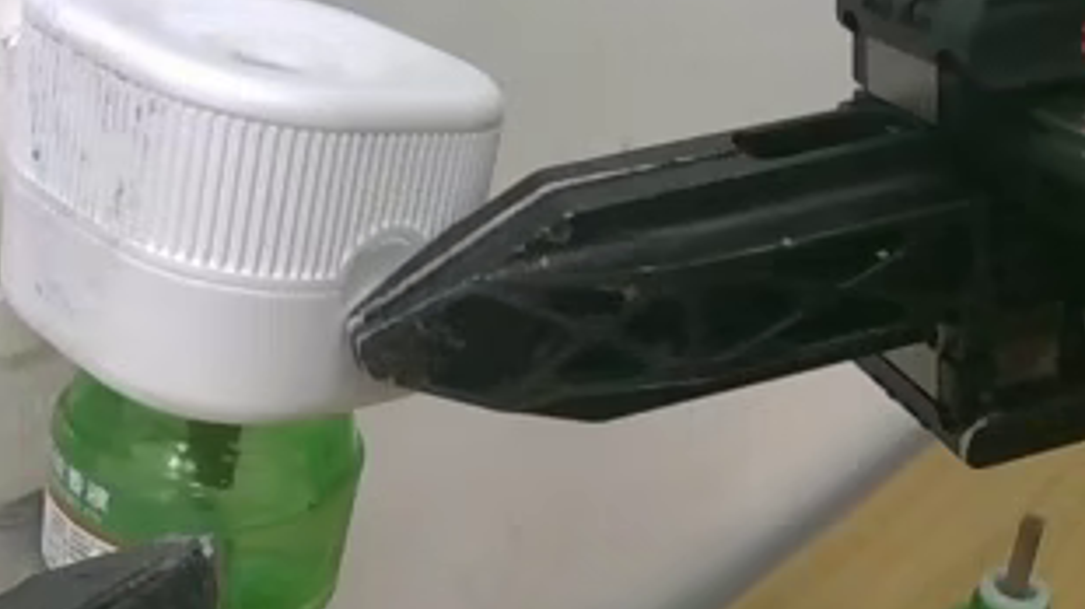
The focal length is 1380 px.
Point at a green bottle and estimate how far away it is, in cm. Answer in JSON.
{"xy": [138, 477], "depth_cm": 16.9}
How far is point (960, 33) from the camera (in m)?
0.145
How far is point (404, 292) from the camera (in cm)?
14.4
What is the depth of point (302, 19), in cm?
17.1
